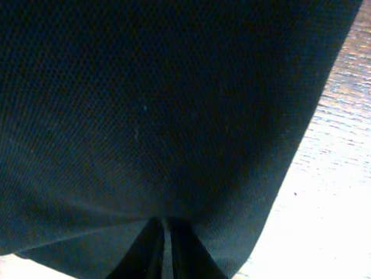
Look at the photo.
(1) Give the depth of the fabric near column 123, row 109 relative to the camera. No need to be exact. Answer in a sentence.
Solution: I'd say 7 cm.
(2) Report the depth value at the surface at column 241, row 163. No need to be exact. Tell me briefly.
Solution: Approximately 8 cm.
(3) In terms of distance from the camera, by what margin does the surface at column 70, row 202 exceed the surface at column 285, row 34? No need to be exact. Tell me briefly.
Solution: Roughly 3 cm farther from the camera.
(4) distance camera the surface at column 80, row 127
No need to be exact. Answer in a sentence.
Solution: The depth is 8 cm.
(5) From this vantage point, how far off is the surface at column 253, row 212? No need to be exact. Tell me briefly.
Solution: Looks like 10 cm.
